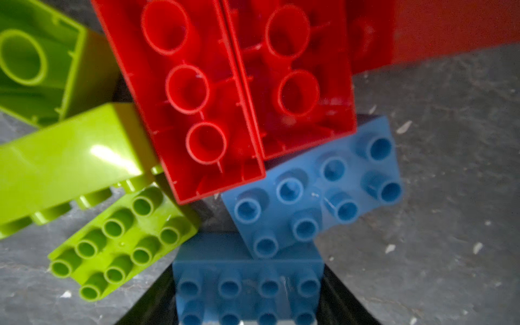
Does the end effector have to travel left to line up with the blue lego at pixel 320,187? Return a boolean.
false

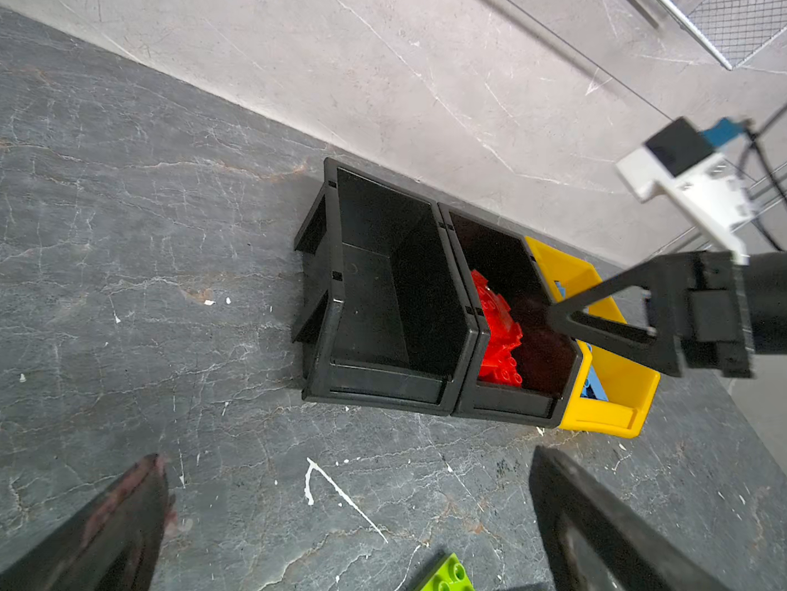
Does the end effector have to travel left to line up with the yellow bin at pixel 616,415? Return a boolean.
false

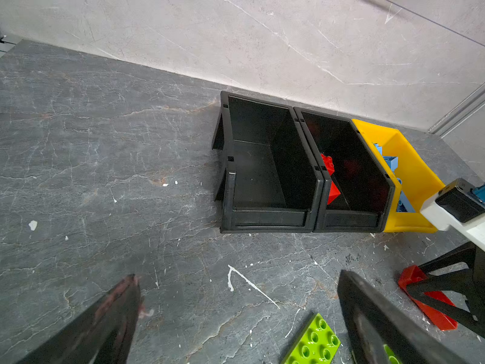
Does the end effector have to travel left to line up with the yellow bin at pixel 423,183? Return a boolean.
false

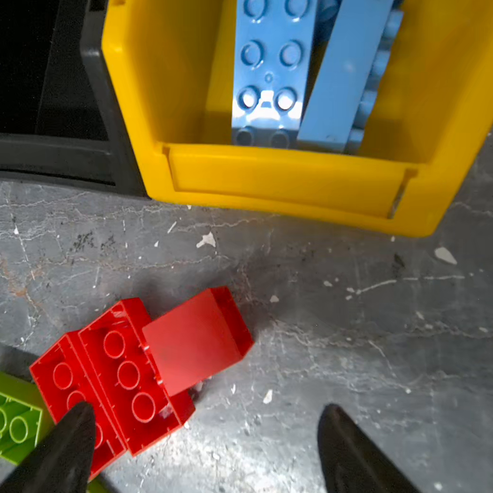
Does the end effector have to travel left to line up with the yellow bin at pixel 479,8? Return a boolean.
false

